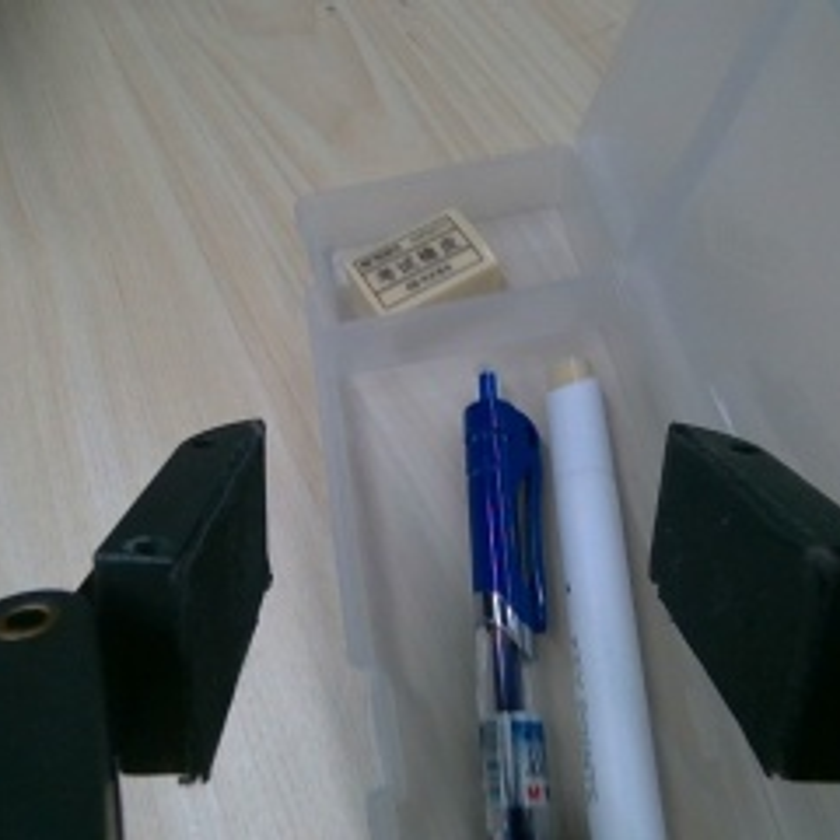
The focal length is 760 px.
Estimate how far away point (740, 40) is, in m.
0.13
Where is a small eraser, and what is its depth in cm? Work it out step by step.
Pixel: (432, 267)
Edge pixels: (366, 302), (485, 243)
Size in the image = √((485 - 366)² + (302 - 243)²) = 133 px
Actual size ≈ 3.3 cm
Depth = focal length × actual size / size in the image = 760 × 3.3 / 133 = 18.9 cm
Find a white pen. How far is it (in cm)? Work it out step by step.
Pixel: (621, 792)
Edge pixels: (566, 605), (632, 596)
Size in the image = √((632 - 566)² + (605 - 596)²) = 67 px
Actual size ≈ 1.2 cm
Depth = focal length × actual size / size in the image = 760 × 1.2 / 67 = 13.6 cm
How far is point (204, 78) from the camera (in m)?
0.25
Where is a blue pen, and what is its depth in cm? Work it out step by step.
Pixel: (505, 460)
Edge pixels: (480, 607), (543, 603)
Size in the image = √((543 - 480)² + (607 - 603)²) = 63 px
Actual size ≈ 1.3 cm
Depth = focal length × actual size / size in the image = 760 × 1.3 / 63 = 15.7 cm
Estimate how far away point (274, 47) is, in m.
0.26
